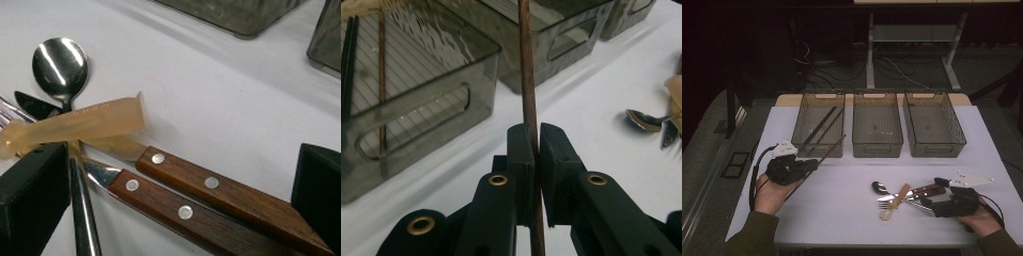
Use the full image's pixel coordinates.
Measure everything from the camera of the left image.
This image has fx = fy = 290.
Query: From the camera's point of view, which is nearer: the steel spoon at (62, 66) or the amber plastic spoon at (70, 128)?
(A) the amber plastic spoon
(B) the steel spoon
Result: (A) the amber plastic spoon
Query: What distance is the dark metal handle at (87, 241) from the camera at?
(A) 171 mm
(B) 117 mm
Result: (B) 117 mm
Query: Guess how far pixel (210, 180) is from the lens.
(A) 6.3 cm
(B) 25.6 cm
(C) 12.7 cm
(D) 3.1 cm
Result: (C) 12.7 cm
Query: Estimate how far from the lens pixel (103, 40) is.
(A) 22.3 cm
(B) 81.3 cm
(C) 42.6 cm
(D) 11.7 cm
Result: (A) 22.3 cm
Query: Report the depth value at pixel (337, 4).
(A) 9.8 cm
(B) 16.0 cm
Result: (B) 16.0 cm
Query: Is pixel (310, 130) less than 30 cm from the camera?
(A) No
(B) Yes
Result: (B) Yes
